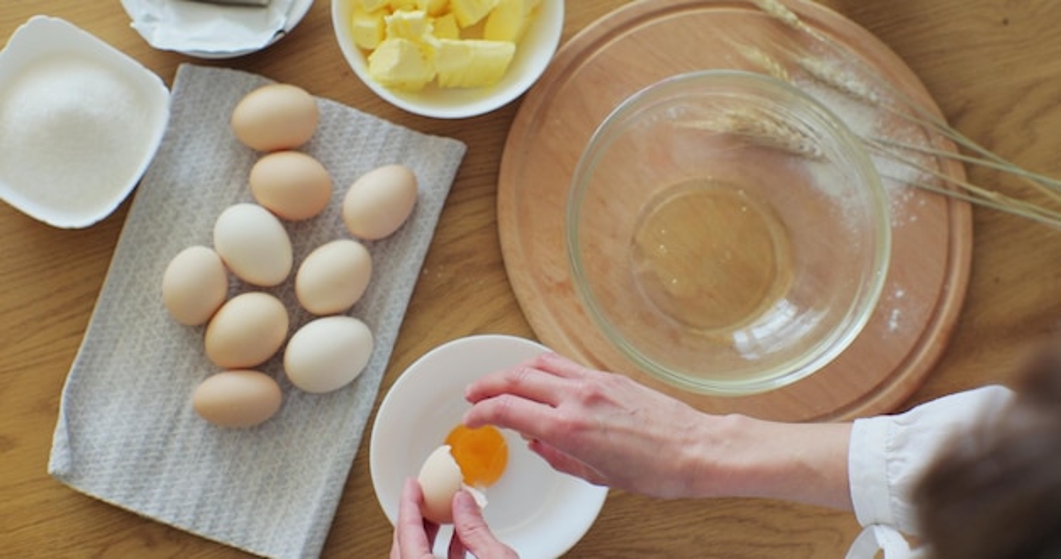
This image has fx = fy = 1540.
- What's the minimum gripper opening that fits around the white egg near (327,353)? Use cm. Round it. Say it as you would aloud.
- Four centimetres.
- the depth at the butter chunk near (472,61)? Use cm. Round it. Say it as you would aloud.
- Ninety-six centimetres.
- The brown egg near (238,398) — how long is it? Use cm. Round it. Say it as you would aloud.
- Six centimetres.
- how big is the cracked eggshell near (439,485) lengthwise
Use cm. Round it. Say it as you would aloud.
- Five centimetres.
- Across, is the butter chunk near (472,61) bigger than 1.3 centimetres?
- Yes.
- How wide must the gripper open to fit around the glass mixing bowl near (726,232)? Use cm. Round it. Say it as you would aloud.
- Twenty-one centimetres.
